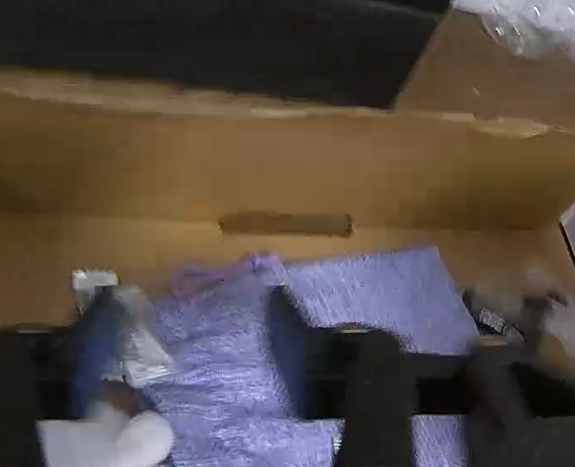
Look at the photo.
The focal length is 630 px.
<question>How far is the spot at (183, 153) to the spot at (13, 383), in mm? Format: JSON</question>
<answer>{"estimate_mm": 147}</answer>
<question>How far is the spot at (69, 156) to the spot at (531, 219), in mm? Format: JSON</question>
<answer>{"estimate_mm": 220}</answer>
<question>How far is the spot at (311, 226) to the spot at (81, 17), in mm? Format: JSON</question>
<answer>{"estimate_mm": 137}</answer>
<question>I want to know how far the spot at (69, 156) is from the camera. Give it in mm. Format: JSON</question>
<answer>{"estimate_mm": 210}</answer>
<question>Are the camera and the spot at (209, 347) separated by more than 90 millimeters? Format: JSON</question>
<answer>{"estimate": true}</answer>
<question>Tell me if the spot at (81, 17) is nearer to the camera than 100 millimeters. Format: JSON</question>
<answer>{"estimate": false}</answer>
<question>Identify whichever of the spot at (531, 219) and the spot at (13, 383) lies farther from the camera. Format: JSON</question>
<answer>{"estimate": "spot at (531, 219)"}</answer>
<question>What's the range from the camera to the spot at (183, 153), in mm? Format: JSON</question>
<answer>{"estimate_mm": 218}</answer>
